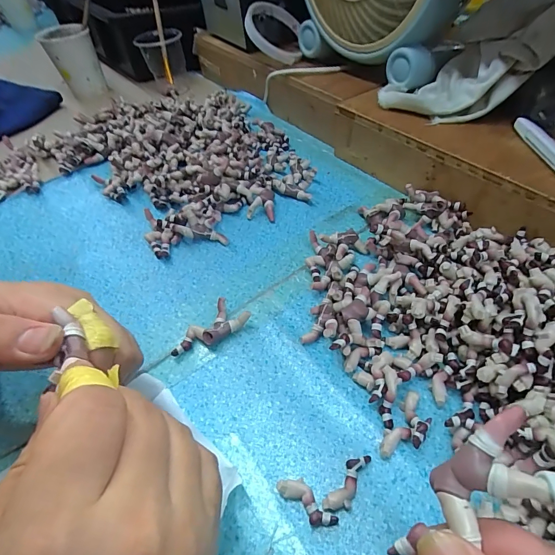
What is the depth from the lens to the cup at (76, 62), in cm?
61.1
